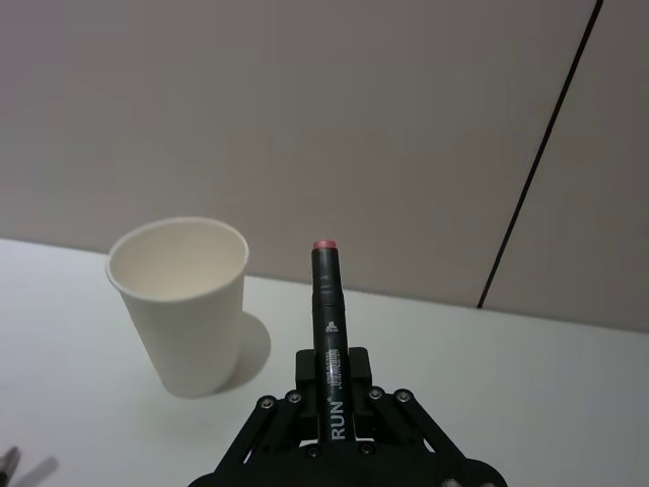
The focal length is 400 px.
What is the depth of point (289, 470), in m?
0.108
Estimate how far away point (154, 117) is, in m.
0.332
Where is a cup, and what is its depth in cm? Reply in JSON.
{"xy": [188, 316], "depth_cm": 23.7}
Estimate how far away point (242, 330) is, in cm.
35.5
